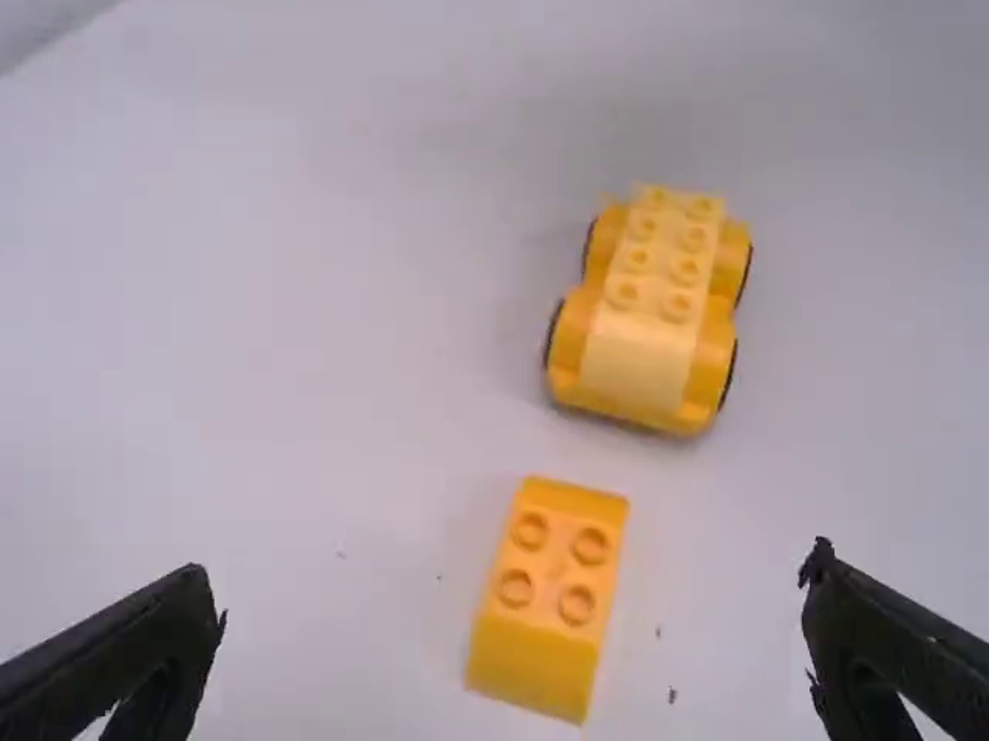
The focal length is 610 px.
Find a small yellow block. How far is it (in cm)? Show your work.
Location: (549, 595)
Edge pixels: (522, 705), (571, 485)
Span in the image = √((571 − 522)² + (705 − 485)²) = 225 px
Physical span ≈ 5.8 cm
Depth = focal length × physical span ÷ span in the image = 610 × 5.8 ÷ 225 = 15.7 cm
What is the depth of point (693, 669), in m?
0.161
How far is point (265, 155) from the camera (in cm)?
30.5
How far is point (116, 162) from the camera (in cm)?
30.7
